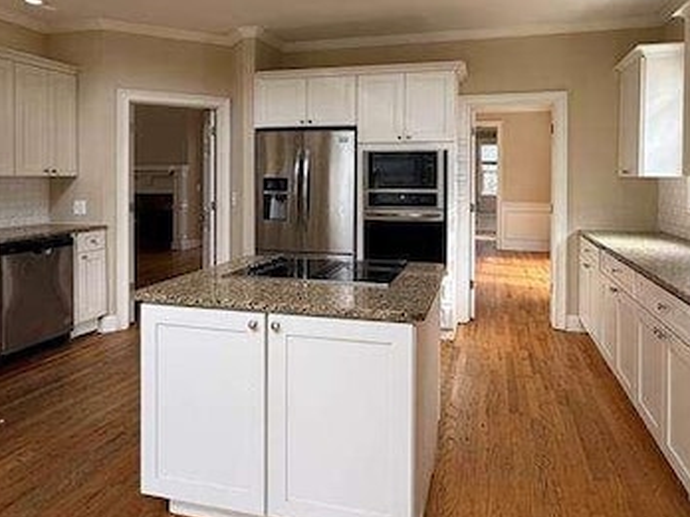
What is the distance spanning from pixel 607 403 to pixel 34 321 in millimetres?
3810

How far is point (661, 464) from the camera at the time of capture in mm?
2624

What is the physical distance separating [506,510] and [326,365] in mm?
1015

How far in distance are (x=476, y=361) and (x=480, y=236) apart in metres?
7.08

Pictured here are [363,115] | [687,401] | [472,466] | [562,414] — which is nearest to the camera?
[687,401]

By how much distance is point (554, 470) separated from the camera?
2.60 meters

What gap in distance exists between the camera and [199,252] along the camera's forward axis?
27.5 feet

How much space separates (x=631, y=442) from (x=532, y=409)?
0.54 metres

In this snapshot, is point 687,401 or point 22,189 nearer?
point 687,401

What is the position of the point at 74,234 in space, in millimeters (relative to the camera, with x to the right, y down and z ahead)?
(-2066, -214, 4213)

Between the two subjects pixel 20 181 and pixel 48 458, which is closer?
pixel 48 458

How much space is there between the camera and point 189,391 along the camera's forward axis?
7.03 feet

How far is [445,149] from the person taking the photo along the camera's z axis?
4.12 m

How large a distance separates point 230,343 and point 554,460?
1665mm

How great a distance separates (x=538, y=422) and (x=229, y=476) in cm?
173

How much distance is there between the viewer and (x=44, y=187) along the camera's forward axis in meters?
4.65

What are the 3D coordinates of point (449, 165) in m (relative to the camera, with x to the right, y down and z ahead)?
(0.81, -0.75, 4.13)

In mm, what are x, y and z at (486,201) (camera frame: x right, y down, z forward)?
(2950, -1257, 11103)

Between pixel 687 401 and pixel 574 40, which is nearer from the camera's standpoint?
pixel 687 401

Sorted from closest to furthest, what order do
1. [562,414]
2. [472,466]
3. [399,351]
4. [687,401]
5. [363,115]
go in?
[399,351]
[687,401]
[472,466]
[562,414]
[363,115]

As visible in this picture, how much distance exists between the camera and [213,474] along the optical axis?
218 centimetres

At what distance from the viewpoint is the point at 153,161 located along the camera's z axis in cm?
900

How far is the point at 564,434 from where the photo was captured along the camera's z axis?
9.61 ft
